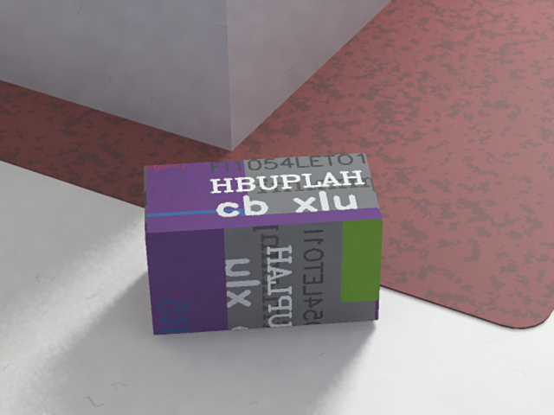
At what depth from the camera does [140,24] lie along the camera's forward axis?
1.785 feet

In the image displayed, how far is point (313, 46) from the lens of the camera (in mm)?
599

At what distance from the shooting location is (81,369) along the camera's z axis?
1.476 ft

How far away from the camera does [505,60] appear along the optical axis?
61.6 cm

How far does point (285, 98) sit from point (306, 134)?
0.029 meters

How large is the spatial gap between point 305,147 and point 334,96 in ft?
0.143

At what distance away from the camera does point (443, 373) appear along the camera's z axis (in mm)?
447

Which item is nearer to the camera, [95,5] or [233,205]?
[233,205]

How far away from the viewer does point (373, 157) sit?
0.551m

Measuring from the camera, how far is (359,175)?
462 mm

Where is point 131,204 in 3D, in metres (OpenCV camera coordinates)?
(-0.058, -0.001, 0.527)

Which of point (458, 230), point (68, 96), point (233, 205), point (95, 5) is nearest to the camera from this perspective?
point (233, 205)

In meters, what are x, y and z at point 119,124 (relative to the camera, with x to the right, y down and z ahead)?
(-0.068, -0.036, 0.574)

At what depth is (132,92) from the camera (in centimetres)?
56.7

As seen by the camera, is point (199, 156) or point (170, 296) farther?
point (199, 156)

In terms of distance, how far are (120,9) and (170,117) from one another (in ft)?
0.167

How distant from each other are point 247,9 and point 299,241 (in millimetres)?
129
